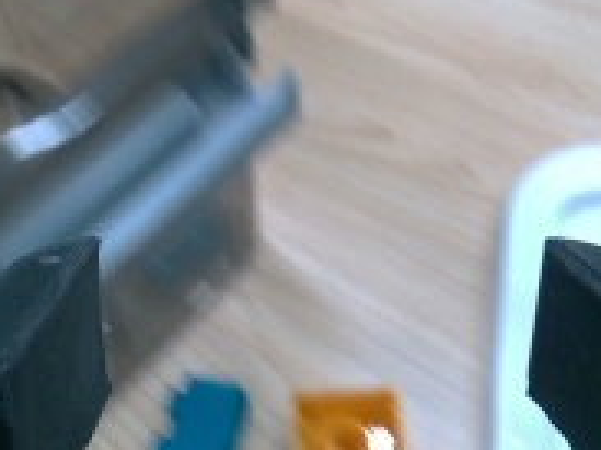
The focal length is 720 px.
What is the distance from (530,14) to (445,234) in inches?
5.17

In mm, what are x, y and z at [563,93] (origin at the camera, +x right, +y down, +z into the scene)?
(109, -55, 305)

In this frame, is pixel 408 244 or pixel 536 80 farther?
pixel 536 80

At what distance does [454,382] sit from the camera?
0.235 m

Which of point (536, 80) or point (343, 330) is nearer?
point (343, 330)

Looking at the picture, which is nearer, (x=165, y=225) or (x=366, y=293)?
(x=165, y=225)

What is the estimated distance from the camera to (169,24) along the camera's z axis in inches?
6.14

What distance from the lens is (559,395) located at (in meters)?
0.094

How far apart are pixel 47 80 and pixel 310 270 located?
172 mm

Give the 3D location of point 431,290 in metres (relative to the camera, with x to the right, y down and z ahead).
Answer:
(0.046, 0.023, 0.256)

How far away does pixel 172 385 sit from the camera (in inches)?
9.58

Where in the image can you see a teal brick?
(201, 428)

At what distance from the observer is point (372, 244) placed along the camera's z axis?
0.887ft

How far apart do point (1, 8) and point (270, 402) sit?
0.226 metres

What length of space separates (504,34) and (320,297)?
158mm

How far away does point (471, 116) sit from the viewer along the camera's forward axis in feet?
0.994

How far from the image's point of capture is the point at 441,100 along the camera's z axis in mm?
310

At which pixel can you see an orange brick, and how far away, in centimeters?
(353,448), 20.8 centimeters

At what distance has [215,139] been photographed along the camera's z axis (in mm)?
150
